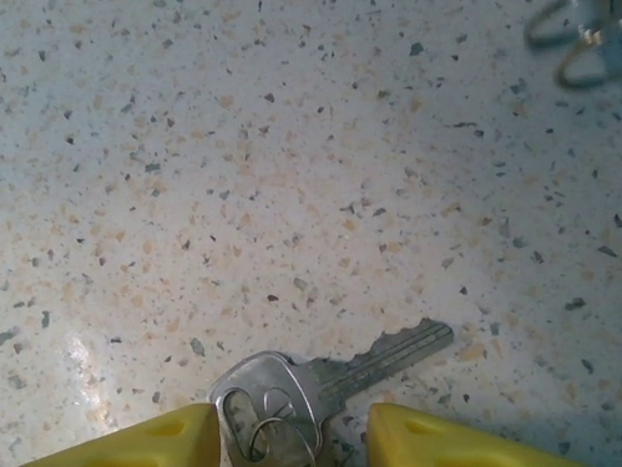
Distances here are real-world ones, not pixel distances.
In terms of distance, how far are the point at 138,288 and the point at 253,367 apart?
33 mm

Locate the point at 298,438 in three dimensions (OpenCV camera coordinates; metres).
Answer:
(-0.003, 0.043, 0.100)

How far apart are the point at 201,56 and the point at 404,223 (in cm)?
7.2

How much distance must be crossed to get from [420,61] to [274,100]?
0.039 m

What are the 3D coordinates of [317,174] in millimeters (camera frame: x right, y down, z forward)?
(1, -14, 119)

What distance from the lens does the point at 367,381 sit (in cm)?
10.3

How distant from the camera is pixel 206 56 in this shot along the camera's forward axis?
0.436ft

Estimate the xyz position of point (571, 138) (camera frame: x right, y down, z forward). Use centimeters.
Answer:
(6.1, -2.2, 11.8)

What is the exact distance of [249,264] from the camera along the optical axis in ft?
0.371

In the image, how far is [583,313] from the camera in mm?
105

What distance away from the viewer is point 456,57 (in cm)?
12.8

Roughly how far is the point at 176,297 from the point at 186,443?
0.146 ft

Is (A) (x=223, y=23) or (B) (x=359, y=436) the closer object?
(B) (x=359, y=436)

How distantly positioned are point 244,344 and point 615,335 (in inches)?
3.07

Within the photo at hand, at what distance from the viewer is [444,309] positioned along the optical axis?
0.107m

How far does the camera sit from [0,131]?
13.0 centimetres

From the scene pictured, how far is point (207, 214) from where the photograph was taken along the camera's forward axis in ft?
0.386

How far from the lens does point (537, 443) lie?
9.7 cm

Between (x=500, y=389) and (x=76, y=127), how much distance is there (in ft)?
0.399

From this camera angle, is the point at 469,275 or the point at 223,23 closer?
the point at 469,275

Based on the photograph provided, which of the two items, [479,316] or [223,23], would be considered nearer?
[479,316]
